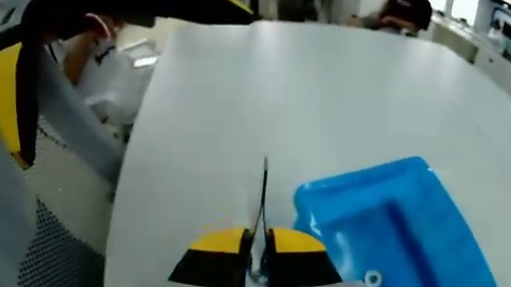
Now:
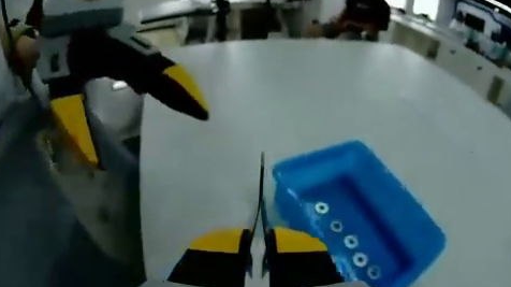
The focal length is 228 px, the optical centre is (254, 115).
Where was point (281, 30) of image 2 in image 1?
[319, 20]
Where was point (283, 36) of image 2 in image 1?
[322, 23]
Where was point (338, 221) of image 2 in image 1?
[376, 273]
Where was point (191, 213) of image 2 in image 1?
[178, 236]
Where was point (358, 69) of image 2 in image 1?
[403, 66]
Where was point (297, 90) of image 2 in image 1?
[337, 83]
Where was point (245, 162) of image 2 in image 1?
[262, 173]
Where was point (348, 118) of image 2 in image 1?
[395, 124]
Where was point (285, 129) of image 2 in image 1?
[319, 131]
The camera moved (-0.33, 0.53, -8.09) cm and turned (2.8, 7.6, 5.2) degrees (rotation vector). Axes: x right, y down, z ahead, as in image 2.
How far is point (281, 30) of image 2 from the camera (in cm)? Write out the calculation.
Same point in image 1: (319, 20)
Lens distortion: too large to triangulate
Estimated depth ≈ 222.2 cm
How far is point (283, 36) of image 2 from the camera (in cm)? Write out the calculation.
Same point in image 1: (322, 23)
Lens distortion: too large to triangulate
Estimated depth ≈ 222.7 cm
